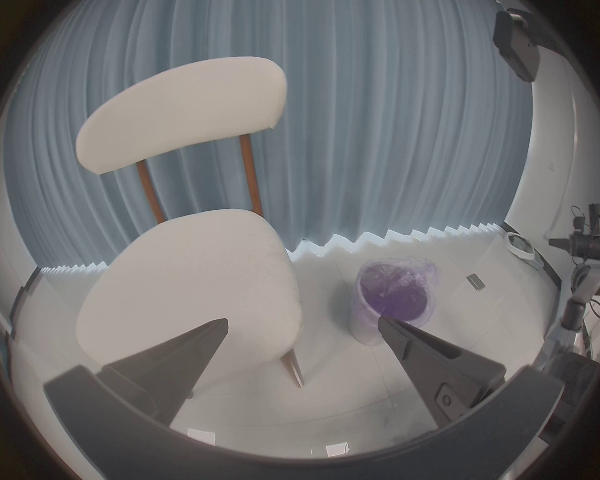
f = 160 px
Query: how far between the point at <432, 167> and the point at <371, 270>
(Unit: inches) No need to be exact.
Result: About 30 in.
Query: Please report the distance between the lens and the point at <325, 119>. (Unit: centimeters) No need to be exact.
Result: 54 cm, roughly.
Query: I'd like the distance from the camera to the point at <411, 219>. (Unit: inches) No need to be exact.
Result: Maybe 37 in.
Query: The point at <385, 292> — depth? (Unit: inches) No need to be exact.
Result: 18 in, roughly.
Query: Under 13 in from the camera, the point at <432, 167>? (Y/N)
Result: N
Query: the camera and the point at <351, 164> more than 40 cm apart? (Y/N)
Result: Y
